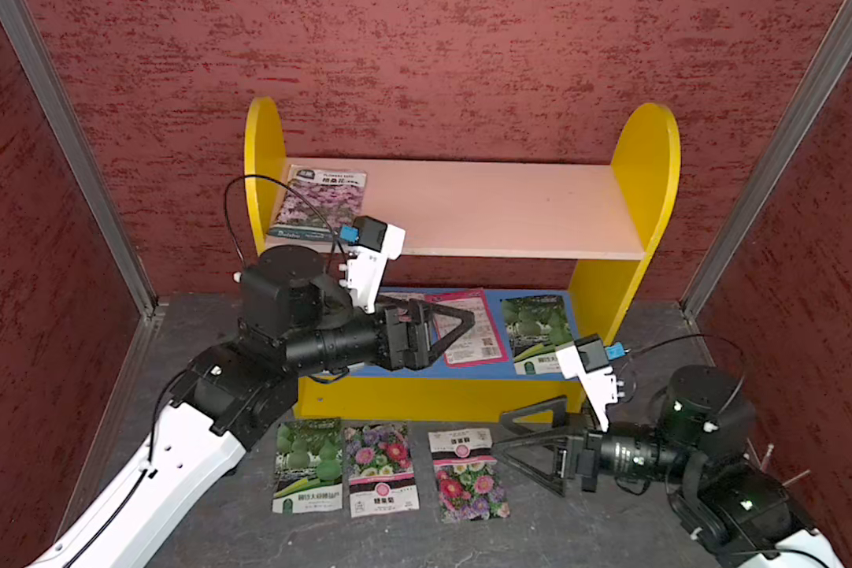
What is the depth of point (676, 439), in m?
0.53
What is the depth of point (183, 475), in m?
0.44
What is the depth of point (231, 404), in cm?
46.1
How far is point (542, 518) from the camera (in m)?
0.93
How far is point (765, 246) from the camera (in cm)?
104.3
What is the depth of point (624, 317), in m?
0.82
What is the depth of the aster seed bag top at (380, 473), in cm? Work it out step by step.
Edges: (347, 479), (412, 467)
True size ≈ 11.3 cm
Size in the image = √((412 - 347)² + (479 - 467)²) = 66 px
Focal length ≈ 570 px
Depth = focal length · true size / size in the image = 570 · 11.3 / 66 = 97.6 cm
